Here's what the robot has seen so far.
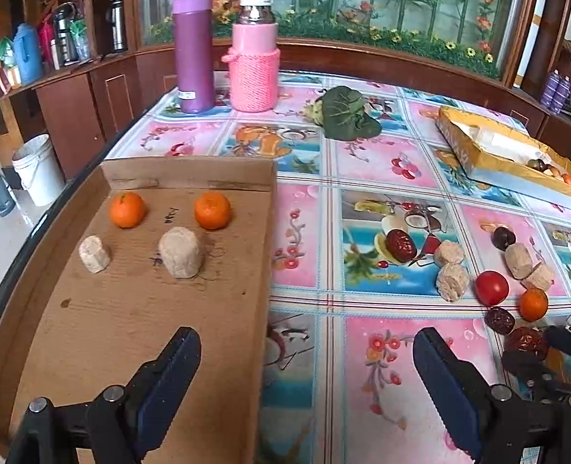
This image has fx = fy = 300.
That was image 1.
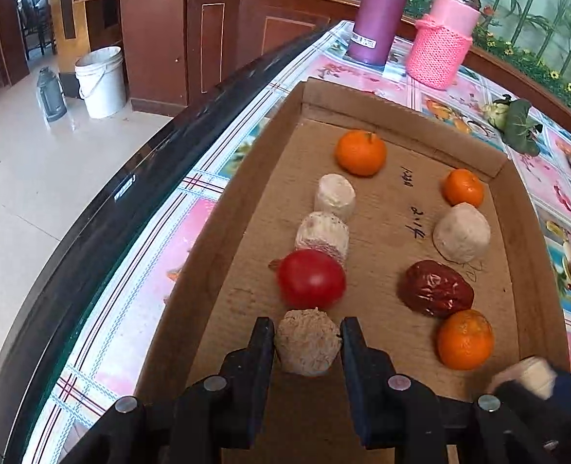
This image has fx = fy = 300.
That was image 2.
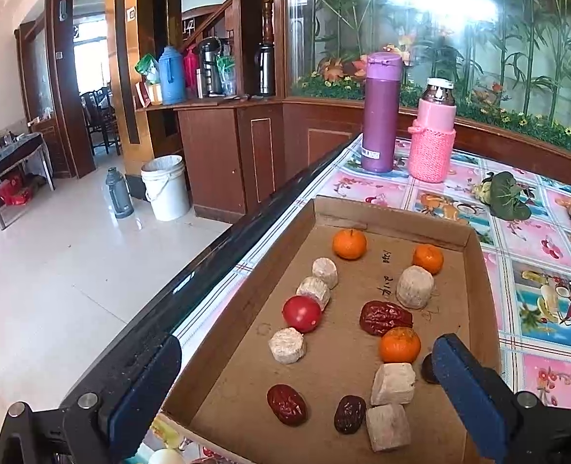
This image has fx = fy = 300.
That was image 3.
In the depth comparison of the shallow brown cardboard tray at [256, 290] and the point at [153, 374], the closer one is the point at [153, 374].
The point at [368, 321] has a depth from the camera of 8.8 inches.
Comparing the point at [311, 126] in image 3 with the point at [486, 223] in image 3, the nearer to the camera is the point at [486, 223] in image 3.
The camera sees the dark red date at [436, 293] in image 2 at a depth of 5.4 inches.
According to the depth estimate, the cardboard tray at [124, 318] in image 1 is 7.7 inches from the camera.
